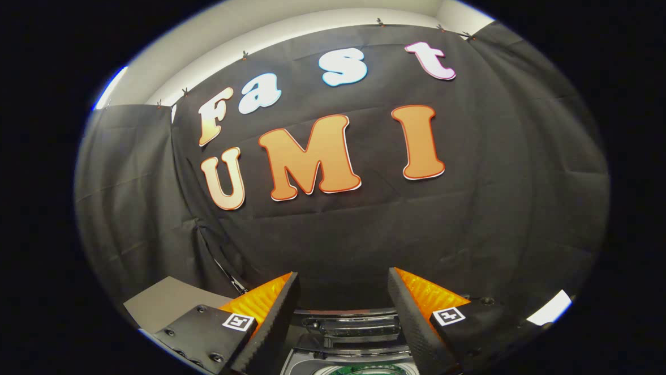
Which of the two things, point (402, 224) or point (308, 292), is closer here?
point (402, 224)

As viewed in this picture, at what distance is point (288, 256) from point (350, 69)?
1.05m

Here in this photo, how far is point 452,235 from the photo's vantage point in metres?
0.63

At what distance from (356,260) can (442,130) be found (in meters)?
0.72

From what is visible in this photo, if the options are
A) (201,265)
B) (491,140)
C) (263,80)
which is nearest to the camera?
(491,140)

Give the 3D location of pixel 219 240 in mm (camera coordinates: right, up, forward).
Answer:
(-771, -388, 1029)

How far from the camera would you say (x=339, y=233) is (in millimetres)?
747

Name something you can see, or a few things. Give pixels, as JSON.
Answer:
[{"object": "washing machine", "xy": [346, 351]}]

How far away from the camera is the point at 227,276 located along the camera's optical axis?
1021mm

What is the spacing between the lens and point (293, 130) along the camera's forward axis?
740 mm

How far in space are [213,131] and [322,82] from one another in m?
0.67

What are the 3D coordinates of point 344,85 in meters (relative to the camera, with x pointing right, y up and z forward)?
(0.043, 0.497, 0.672)

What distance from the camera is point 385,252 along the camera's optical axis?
27.76 inches

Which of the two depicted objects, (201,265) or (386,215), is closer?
(386,215)

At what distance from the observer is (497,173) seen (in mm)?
557

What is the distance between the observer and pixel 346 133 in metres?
0.69

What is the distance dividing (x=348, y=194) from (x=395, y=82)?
1.903 ft

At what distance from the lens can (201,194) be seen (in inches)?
38.72
